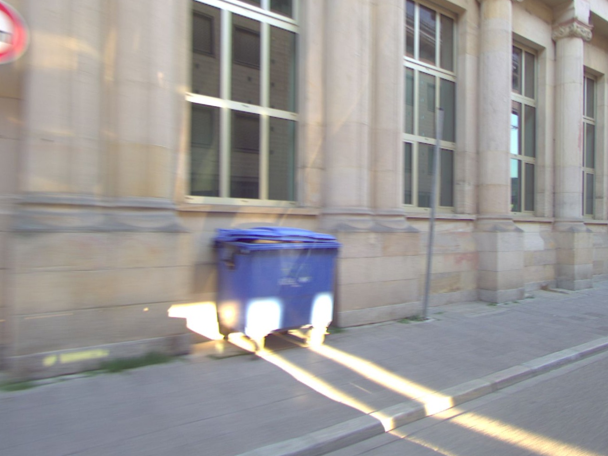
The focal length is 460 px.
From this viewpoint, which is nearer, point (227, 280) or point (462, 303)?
point (227, 280)

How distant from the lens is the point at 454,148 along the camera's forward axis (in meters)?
8.96

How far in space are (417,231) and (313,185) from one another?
1776 mm

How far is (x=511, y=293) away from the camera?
848 centimetres

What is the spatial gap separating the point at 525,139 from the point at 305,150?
615 centimetres

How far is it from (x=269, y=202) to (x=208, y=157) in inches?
512

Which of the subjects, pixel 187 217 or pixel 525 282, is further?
pixel 525 282

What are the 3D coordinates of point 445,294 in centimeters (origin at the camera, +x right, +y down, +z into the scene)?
(250, 113, 805)

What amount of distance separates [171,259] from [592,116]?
12163 millimetres

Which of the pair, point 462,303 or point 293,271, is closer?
point 293,271

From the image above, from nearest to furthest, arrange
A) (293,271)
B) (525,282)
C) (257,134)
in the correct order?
(293,271) < (257,134) < (525,282)

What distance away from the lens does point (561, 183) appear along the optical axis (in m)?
10.4

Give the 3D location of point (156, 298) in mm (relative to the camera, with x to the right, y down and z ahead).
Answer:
(-1521, 700, 4876)

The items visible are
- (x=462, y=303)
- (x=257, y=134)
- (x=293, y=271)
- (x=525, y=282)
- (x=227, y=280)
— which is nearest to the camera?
(x=293, y=271)

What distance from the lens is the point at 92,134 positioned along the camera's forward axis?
15.3ft

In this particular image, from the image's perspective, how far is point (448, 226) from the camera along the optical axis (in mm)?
8293

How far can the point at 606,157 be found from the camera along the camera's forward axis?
39.5ft

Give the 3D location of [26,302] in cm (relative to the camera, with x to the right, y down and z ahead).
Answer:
(-246, 64, 426)

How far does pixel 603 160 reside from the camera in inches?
475

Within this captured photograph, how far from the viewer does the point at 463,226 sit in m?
8.55

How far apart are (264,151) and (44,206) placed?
292 centimetres

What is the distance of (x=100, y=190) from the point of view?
15.7ft

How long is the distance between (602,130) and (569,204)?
3.42 m
